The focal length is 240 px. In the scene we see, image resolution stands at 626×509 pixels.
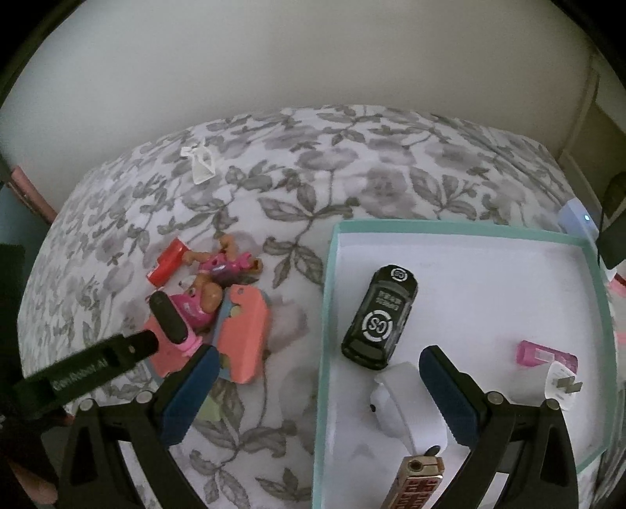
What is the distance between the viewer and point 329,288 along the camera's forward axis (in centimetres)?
15.2

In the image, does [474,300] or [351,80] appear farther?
[351,80]

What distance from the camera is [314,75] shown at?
0.304 meters

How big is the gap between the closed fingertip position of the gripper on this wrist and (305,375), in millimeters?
45

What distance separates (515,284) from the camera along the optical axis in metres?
0.158

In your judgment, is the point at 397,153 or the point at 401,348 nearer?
the point at 401,348

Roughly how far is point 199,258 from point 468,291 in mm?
220

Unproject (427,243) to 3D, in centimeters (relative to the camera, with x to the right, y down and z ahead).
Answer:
(8.9, -2.6, 18.1)

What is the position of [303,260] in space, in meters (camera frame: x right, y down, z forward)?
(-0.012, -0.013, 0.198)

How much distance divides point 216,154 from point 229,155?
2.8 centimetres

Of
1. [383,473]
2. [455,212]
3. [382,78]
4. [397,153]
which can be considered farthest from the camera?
[382,78]

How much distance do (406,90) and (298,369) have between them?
43.6 cm

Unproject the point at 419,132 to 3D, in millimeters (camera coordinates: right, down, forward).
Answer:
(137, -193, 262)

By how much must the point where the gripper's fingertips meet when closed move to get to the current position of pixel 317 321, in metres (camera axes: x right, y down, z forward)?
(-0.001, -0.003, 0.045)

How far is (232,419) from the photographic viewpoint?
14.8cm

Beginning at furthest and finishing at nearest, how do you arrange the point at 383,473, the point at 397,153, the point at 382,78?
the point at 382,78 > the point at 397,153 > the point at 383,473

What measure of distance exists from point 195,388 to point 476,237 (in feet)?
0.711

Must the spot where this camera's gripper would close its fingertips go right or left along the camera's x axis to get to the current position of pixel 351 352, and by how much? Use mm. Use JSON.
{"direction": "right", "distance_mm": 20}

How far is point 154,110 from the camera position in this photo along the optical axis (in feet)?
1.154

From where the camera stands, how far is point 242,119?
33.9cm

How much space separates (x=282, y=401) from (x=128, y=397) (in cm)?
16.5

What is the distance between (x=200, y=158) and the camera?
0.250 meters

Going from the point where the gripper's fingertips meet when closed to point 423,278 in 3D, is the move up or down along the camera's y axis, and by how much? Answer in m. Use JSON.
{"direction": "up", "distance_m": 0.034}

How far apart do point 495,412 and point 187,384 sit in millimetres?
109

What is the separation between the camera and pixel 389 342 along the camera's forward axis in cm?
13.3

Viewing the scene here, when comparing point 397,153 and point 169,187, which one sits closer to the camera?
point 397,153

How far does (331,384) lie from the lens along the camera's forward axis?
0.147m
